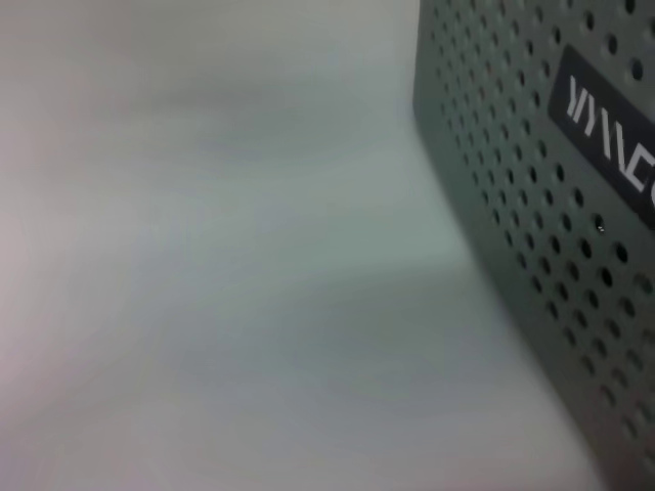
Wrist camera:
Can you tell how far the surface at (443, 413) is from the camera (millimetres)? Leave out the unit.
214
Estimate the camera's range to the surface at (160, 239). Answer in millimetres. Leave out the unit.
266
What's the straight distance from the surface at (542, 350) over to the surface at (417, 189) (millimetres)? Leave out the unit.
101
